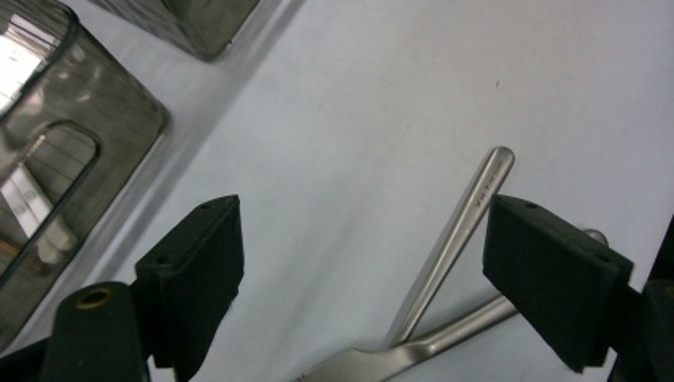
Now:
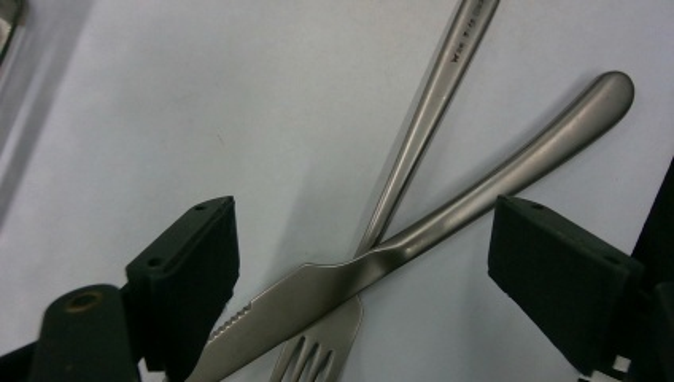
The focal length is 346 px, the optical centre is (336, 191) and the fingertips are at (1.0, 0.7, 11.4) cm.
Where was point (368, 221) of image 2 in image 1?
[403, 318]
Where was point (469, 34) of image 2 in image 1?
[489, 187]
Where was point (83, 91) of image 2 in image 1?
[195, 186]
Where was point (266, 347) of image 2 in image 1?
out of view
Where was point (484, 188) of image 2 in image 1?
[491, 307]
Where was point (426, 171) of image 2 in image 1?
[451, 284]
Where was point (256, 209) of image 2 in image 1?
[314, 296]
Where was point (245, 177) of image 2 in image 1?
[310, 270]
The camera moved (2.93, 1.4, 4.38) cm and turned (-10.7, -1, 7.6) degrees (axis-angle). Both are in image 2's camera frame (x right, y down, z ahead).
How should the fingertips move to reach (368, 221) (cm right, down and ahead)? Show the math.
Match in image 1: (403, 318)
Lens distortion: small
With the camera's turn undone = (403, 318) rotated by (10.7, 1, -7.6) degrees = (417, 239)
Parallax in x = 417 - 368 = 49 px
Pixels from centre = 417 - 336 = 81 px
Depth = (focal length * move right - pixels from centre * move ahead) / parallax = (346 * 2.93 - 81 * 4.38) / 49 = (1013.78 - 354.78) / 49 = 659 / 49 = 13.4 cm
Right of the camera = (x - centre x) * depth / focal length = (368 - 336) * 13.4 / 346 = 1.2 cm
Down from the camera = (y - centre y) * depth / focal length = (221 - 191) * 13.4 / 346 = 1.2 cm
From the fingertips = (right, down, depth) - fingertips = (1.2, 1.2, 13.4) - (1.0, 0.7, 11.4) = (0.2, 0.5, 2.0) cm
Would closing now pinch that exact spot? no
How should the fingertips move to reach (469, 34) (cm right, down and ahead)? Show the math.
Match in image 1: (489, 187)
Lens distortion: small
With the camera's turn undone = (489, 187) rotated by (10.7, 1, -7.6) degrees = (494, 100)
Parallax in y = 100 - 34 = 66 px
Pixels from centre = 100 - 191 = -91 px
Depth = (focal length * move down - pixels from centre * move ahead) / parallax = (346 * 1.4 - (-91) * 4.38) / 66 = (484.4 - (-398.58)) / 66 = 882.98 / 66 = 13.4 cm
Right of the camera = (x - centre x) * depth / focal length = (469 - 336) * 13.4 / 346 = 5.2 cm
Down from the camera = (y - centre y) * depth / focal length = (34 - 191) * 13.4 / 346 = -6.1 cm
From the fingertips = (right, down, depth) - fingertips = (5.2, -6.1, 13.4) - (1.0, 0.7, 11.4) = (4.2, -6.8, 2.0) cm
Would closing now pinch that exact spot? no
